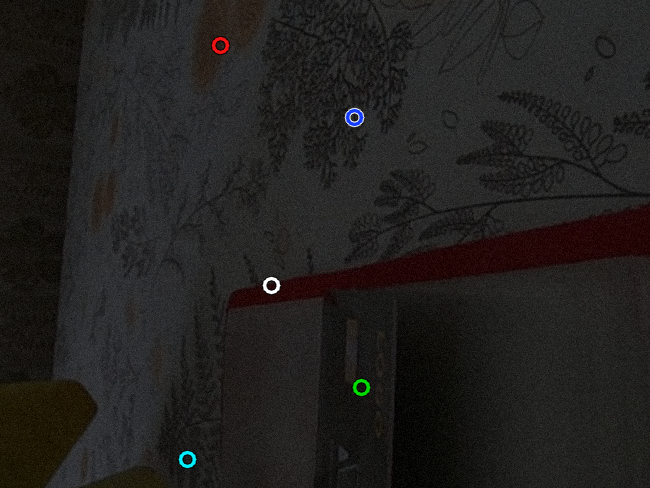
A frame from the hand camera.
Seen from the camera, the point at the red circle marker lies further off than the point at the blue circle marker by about 9.4 cm.
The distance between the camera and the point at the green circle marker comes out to 10.8 cm.
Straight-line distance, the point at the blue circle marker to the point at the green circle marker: 7.1 cm.
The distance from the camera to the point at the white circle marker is 18.1 cm.
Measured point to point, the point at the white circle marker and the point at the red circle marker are 11.0 cm apart.
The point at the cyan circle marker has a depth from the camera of 23.5 cm.
